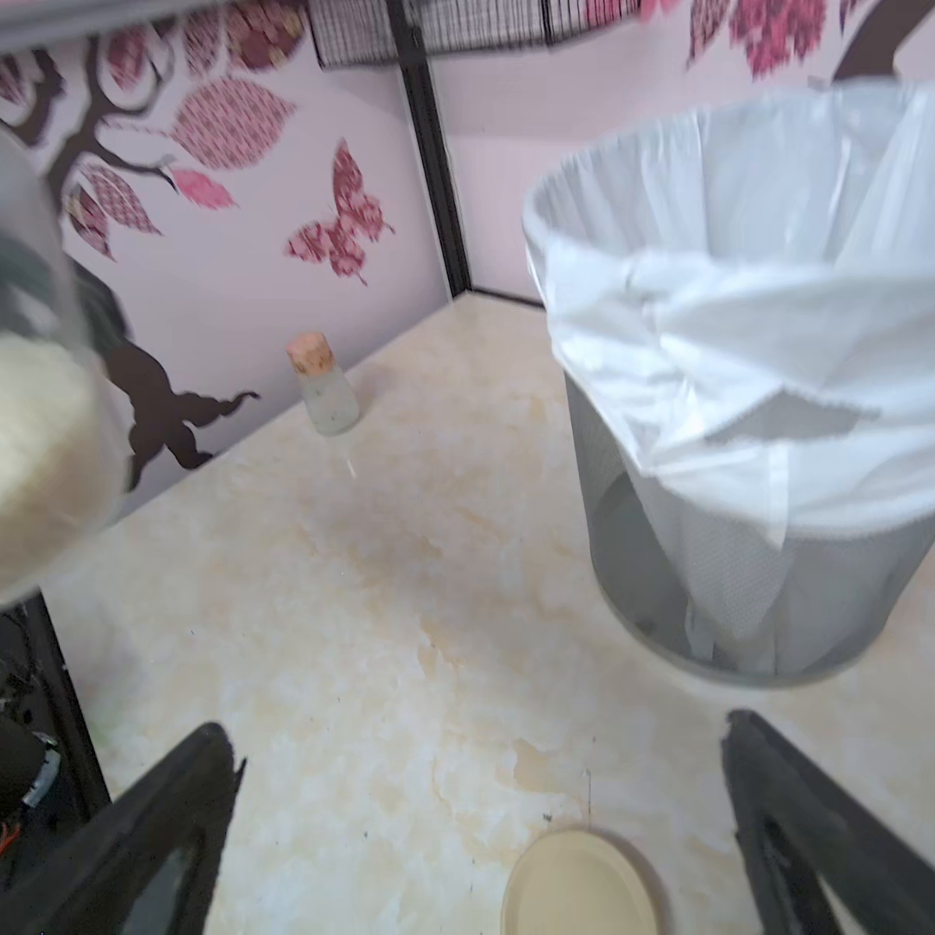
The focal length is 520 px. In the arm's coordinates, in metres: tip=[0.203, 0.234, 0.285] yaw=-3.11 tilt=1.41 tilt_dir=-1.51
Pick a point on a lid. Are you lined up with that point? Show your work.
Lid: pixel (577, 890)
Spot straight below the gripper: below the picture
Error right in the picture ≈ 0.004 m
Error up in the picture ≈ 0.057 m
Picture right, in the arm's axes = (cos(yaw), sin(yaw)) = (cos(-3.11), sin(-3.11)) = (-1.000, -0.032)
Picture up, in the arm's axes = (-sin(yaw), cos(yaw)) = (0.032, -1.000)
Move = error right × picture right + error up × picture up = 0.004 × (-1.000, -0.032) + 0.057 × (0.032, -1.000) = (-0.002, -0.057) m
Target = tip + move = (0.203, 0.234) + (-0.002, -0.057) = (0.201, 0.177) m
Distance to move = √((-0.002)² + (-0.057)²) = 0.057 m
Lined up (within 0.02 m)? 0.057 ≥ 0.02, so no
